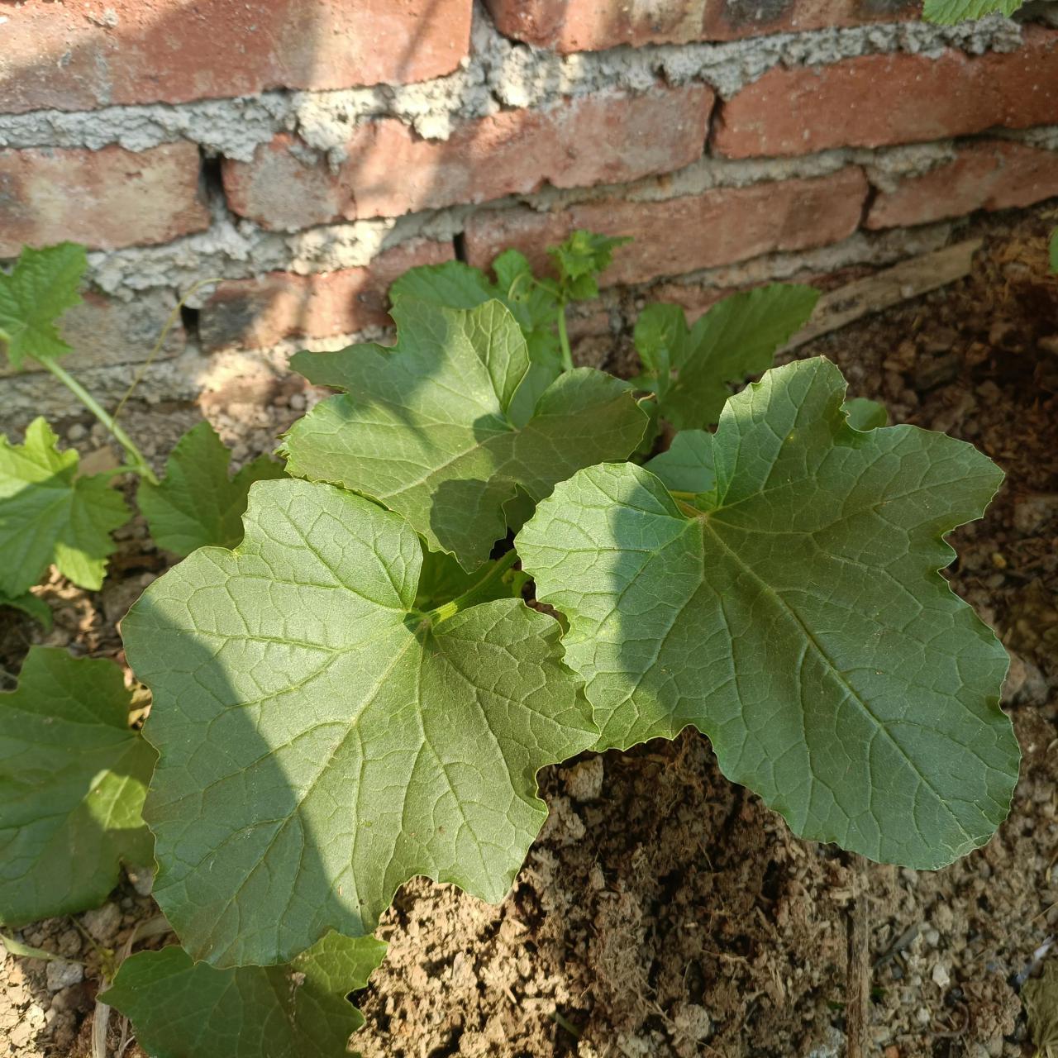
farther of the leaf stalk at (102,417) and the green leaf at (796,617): leaf stalk
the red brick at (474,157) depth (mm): 621
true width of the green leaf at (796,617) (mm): 176
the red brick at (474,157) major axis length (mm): 208
